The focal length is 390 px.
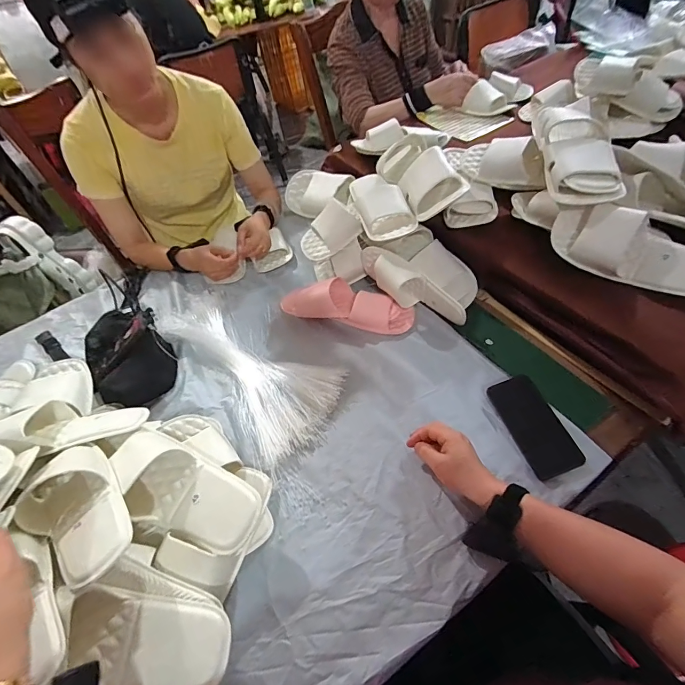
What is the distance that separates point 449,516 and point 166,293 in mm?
767

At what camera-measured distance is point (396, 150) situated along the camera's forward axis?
2.803 ft

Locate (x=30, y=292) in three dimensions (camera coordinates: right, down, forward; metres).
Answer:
(-0.851, -0.133, 1.153)

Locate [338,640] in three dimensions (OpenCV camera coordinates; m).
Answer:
(-0.004, 0.364, 0.462)

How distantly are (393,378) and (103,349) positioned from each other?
577 mm

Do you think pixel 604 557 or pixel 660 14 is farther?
pixel 660 14

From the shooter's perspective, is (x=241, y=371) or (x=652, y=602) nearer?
(x=652, y=602)

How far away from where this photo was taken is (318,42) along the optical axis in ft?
4.183

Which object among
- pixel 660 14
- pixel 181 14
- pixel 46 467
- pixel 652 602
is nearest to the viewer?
pixel 652 602

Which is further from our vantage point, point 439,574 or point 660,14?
point 660,14

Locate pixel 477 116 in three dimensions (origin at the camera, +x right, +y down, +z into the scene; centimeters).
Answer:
(36.6, -60.3, 105.5)

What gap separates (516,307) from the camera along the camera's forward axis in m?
0.722

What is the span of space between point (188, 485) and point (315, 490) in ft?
0.576

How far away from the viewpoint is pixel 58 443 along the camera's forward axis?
555 mm

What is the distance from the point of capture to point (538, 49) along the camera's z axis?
1600 mm

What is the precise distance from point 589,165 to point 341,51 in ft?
2.767

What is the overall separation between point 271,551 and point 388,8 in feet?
4.489

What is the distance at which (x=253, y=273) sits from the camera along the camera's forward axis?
36.99 inches

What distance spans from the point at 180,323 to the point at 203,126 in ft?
1.642

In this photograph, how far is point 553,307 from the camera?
0.638 meters

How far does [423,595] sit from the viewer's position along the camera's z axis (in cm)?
47.8

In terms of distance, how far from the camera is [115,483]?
0.499m

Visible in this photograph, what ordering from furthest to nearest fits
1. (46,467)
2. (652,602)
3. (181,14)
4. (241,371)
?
1. (181,14)
2. (241,371)
3. (46,467)
4. (652,602)
